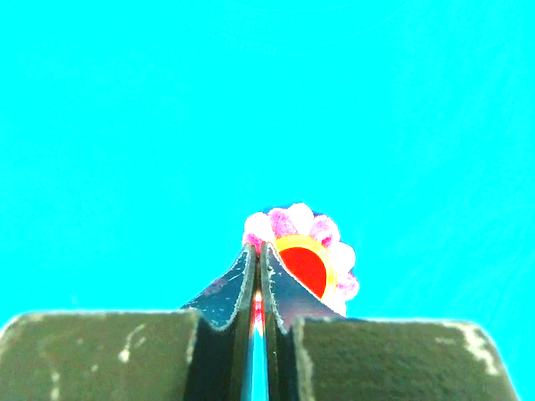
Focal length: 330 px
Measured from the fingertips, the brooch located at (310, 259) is 2.9 centimeters away.
